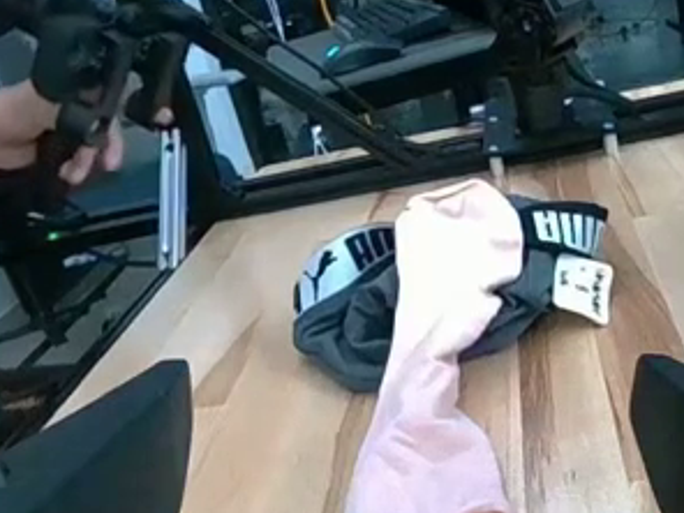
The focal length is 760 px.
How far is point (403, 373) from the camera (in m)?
0.394
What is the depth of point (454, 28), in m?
1.156
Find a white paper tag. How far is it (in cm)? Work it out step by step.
Position in the image: (583, 276)
Edge pixels: (553, 286), (608, 292)
Size in the image = sqrt((608 - 553)^2 + (292 - 286)^2) = 55 px
Actual size ≈ 3.2 cm
Depth = focal length * actual size / size in the image = 760 * 3.2 / 55 = 44.2 cm
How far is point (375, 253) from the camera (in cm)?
51.2
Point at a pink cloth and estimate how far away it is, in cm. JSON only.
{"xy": [428, 509], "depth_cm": 32.7}
